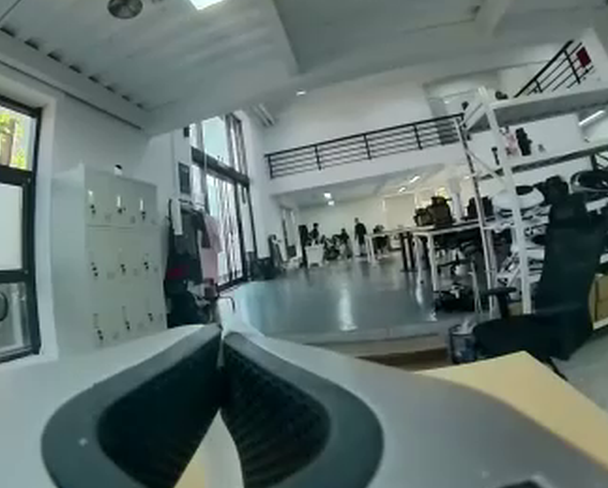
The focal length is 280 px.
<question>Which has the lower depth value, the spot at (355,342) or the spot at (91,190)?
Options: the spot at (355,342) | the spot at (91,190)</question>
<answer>the spot at (91,190)</answer>
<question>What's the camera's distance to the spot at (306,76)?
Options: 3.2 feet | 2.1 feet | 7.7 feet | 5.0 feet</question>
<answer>7.7 feet</answer>
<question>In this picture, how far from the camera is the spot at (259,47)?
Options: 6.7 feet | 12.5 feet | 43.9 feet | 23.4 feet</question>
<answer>6.7 feet</answer>
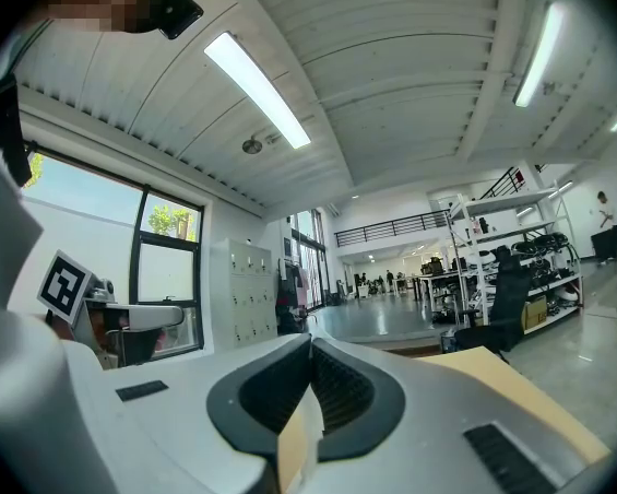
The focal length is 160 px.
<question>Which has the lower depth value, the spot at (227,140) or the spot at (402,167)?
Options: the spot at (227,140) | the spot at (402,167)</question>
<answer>the spot at (227,140)</answer>
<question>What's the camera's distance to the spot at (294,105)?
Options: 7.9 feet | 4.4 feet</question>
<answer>4.4 feet</answer>
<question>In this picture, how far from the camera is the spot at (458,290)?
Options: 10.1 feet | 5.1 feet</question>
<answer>10.1 feet</answer>
